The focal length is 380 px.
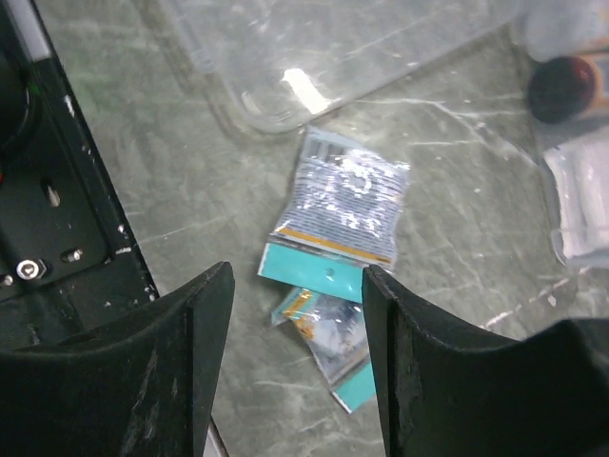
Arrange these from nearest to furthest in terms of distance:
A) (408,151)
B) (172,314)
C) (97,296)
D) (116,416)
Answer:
(116,416), (172,314), (97,296), (408,151)

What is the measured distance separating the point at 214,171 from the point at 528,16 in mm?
258

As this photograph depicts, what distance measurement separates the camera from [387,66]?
256mm

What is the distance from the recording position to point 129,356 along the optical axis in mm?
65

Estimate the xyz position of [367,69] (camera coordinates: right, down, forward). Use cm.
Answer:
(3.8, -10.6, 25.2)

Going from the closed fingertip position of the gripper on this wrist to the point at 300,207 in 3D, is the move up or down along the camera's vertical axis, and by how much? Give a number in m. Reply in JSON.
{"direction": "up", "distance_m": 0.028}

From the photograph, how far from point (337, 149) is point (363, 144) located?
2.8 cm

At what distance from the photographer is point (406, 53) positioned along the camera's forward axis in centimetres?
26.0

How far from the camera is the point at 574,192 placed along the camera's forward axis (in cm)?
27.7

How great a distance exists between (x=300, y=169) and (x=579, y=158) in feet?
0.688

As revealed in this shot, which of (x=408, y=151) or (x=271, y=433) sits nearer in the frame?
(x=271, y=433)

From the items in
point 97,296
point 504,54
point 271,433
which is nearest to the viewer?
point 97,296

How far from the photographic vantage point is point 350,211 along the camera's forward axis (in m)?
0.224

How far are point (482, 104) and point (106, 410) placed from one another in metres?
0.293

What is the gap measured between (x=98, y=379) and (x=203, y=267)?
0.170 meters

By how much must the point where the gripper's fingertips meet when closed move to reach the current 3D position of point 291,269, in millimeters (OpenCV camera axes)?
(-8, 9, 67)

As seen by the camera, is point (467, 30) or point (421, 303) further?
point (467, 30)

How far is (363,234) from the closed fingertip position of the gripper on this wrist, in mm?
82

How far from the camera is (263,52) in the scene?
23.5cm

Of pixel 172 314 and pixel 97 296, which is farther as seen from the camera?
pixel 97 296

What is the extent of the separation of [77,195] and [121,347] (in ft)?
0.542

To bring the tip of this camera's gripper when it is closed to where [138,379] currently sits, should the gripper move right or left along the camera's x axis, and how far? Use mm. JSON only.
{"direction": "left", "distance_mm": 29}

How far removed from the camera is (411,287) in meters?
0.255

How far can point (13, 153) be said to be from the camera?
191 mm

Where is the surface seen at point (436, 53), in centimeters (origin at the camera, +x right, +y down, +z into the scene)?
(8.9, -12.3, 26.6)

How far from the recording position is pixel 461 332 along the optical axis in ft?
0.255

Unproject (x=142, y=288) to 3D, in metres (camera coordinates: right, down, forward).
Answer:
(-0.097, 0.036, 0.212)
